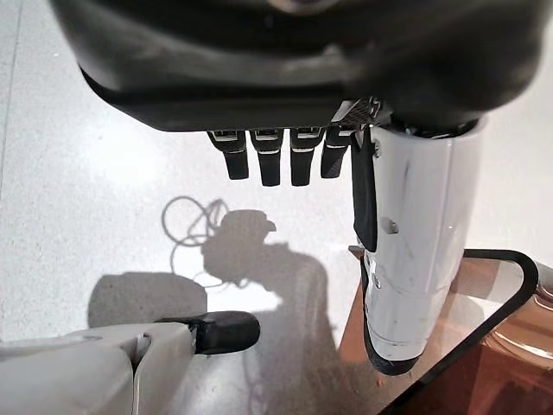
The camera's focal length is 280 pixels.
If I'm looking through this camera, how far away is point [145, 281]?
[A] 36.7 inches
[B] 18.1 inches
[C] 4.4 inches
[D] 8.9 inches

B

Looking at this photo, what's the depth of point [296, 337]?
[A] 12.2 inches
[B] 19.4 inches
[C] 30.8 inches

B

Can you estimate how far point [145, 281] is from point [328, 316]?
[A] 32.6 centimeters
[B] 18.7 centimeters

A

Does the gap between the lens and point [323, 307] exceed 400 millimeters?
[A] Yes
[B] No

A

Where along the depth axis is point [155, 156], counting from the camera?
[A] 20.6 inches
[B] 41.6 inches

A

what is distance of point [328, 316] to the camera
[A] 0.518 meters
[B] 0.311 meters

A

